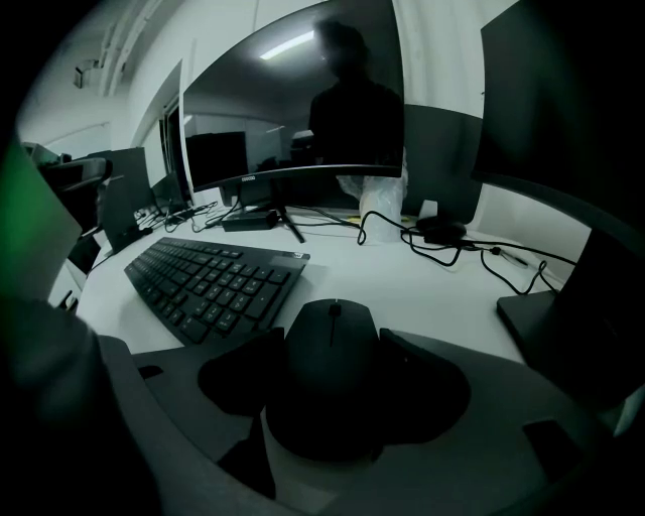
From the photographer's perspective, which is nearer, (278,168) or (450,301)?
(450,301)

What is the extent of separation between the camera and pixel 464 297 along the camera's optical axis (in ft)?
0.44

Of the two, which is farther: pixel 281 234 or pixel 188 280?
pixel 281 234

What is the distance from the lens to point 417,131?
22.3 cm

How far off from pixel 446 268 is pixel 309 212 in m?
0.33

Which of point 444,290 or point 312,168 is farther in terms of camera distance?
point 312,168

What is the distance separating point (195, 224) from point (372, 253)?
1.850 ft

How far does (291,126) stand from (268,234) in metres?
0.21

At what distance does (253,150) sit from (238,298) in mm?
303

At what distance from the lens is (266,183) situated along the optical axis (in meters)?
0.40

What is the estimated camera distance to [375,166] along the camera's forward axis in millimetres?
205

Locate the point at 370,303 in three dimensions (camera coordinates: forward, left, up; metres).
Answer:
(0.140, -0.041, -0.045)

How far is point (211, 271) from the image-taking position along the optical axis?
153 mm

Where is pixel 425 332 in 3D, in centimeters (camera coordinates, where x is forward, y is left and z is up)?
(10.8, -8.3, -6.4)

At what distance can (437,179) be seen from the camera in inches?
10.07

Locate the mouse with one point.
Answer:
[330, 353]

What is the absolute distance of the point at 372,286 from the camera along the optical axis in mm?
161

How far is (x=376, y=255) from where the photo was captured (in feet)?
0.70
